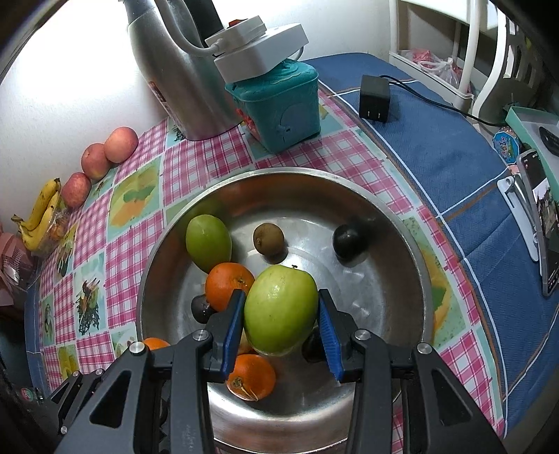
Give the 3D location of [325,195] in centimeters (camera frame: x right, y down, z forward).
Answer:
(3.8, -3.7, 16.9)

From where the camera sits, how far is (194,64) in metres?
0.173

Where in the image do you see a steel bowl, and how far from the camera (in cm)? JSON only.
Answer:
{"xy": [391, 244], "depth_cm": 14.1}

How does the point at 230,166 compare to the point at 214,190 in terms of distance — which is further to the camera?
the point at 230,166

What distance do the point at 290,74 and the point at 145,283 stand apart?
0.752ft

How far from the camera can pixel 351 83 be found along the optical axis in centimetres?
26.2

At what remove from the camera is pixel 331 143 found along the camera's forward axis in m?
0.219

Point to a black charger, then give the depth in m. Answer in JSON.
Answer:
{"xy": [375, 99], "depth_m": 0.190}

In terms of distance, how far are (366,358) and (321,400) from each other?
10.2cm

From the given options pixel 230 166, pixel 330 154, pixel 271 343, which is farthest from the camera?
pixel 230 166

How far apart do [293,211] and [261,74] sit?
0.413 ft

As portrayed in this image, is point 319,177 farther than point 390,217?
Yes

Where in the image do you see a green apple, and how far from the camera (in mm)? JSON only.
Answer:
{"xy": [280, 309], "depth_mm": 96}

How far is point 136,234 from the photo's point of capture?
23.2 centimetres

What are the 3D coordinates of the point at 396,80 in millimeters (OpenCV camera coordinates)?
(183, -250, 227)

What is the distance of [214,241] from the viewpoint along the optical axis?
0.541 ft

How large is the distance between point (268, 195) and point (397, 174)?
0.131 m

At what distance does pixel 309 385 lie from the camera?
0.136m

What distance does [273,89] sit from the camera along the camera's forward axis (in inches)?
5.94

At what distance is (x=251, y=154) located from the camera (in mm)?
235
